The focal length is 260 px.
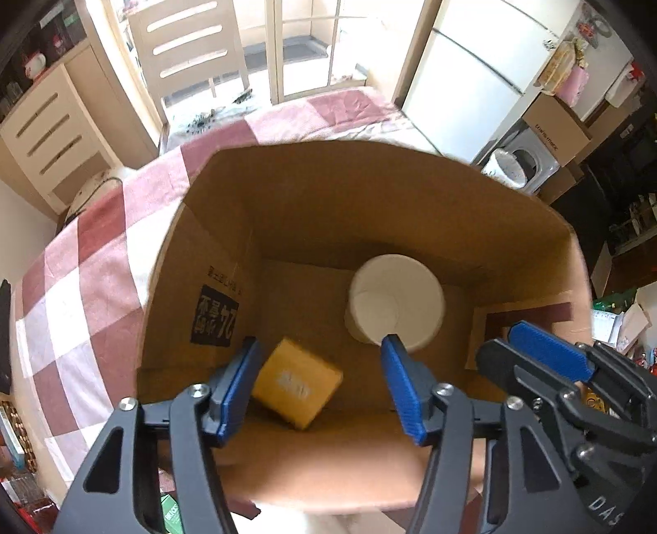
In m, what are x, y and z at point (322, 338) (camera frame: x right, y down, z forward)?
(-0.005, 0.069, 0.236)

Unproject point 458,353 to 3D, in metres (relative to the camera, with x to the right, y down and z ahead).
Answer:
(0.143, 0.094, 0.241)

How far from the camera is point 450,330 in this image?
0.814 ft

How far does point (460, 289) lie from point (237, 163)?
0.253m

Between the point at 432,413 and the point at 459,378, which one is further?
the point at 459,378

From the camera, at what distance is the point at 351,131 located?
37.1 centimetres

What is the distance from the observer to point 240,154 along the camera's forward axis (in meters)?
0.116

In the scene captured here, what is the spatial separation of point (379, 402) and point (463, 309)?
0.448 feet

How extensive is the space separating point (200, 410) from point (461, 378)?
0.264 m

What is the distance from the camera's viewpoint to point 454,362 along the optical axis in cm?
23.8

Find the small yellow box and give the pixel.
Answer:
(297, 382)

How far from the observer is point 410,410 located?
2.72 inches

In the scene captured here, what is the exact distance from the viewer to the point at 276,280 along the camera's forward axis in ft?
0.791

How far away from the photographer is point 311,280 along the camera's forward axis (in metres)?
0.245

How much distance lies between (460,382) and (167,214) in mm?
410

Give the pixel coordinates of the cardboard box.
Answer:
(370,196)

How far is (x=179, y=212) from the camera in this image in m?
0.099

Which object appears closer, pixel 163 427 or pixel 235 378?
pixel 163 427

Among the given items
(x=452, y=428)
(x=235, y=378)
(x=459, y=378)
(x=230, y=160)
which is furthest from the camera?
(x=459, y=378)
